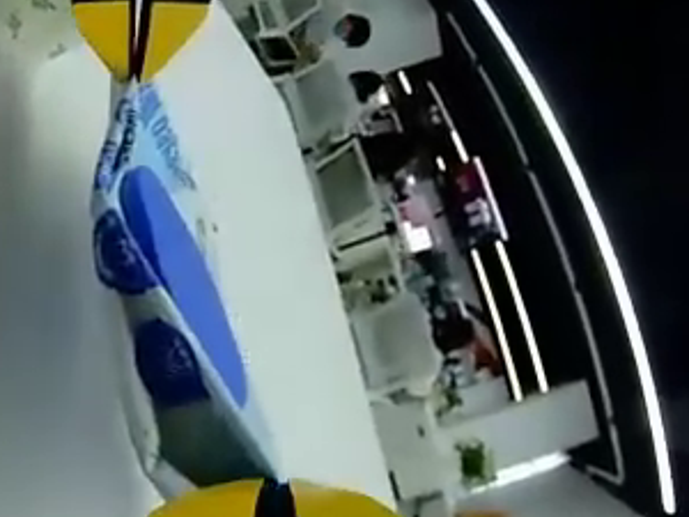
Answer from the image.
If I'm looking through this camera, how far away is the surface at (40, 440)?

15.0cm.

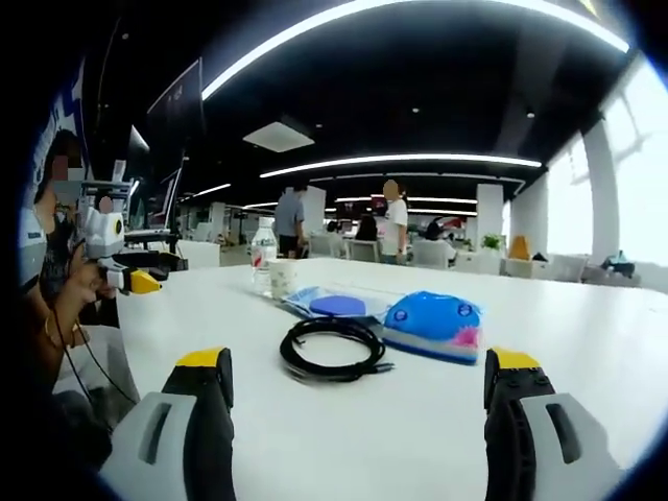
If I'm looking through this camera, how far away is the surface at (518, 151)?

329.4cm.

